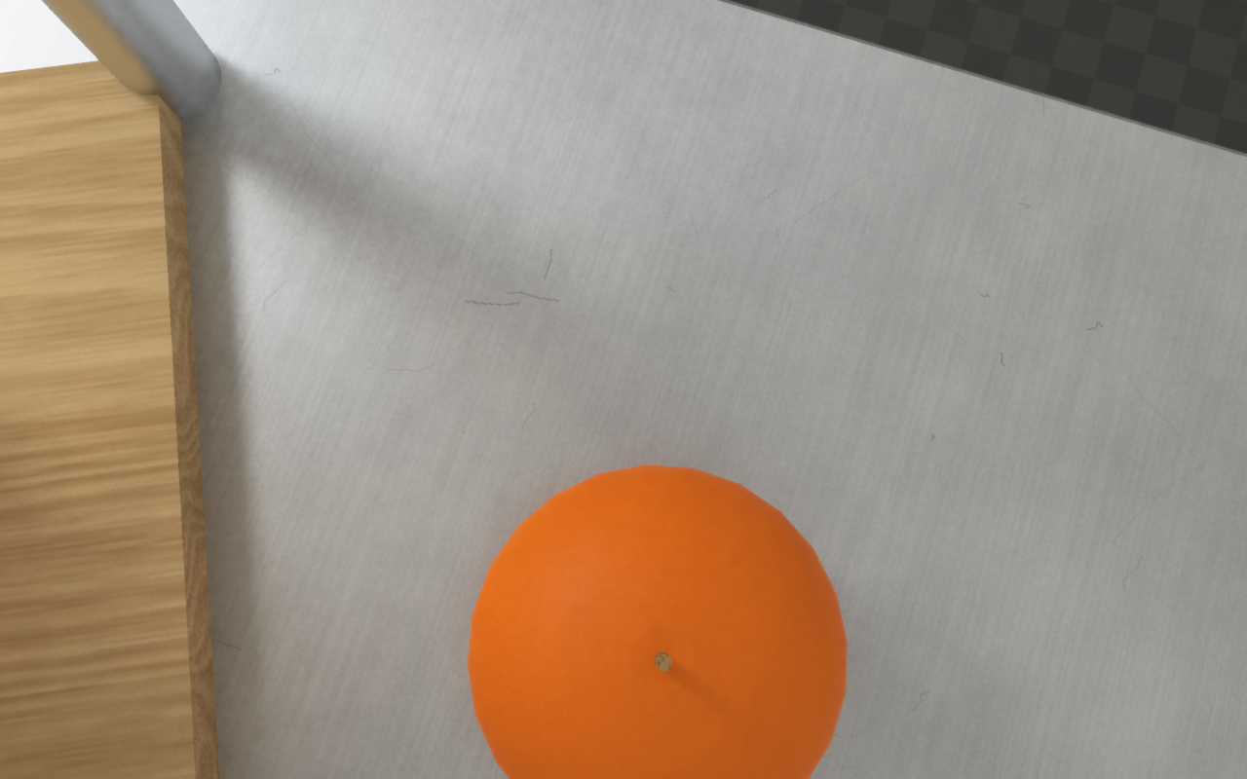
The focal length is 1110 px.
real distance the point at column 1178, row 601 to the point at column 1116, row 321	6 centimeters.
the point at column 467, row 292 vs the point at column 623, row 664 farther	The point at column 467, row 292.
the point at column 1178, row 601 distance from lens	24 centimeters.
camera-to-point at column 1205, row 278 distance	25 centimeters.
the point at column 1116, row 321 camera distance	25 centimeters.
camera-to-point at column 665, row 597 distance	18 centimeters.
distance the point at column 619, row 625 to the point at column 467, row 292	10 centimeters.
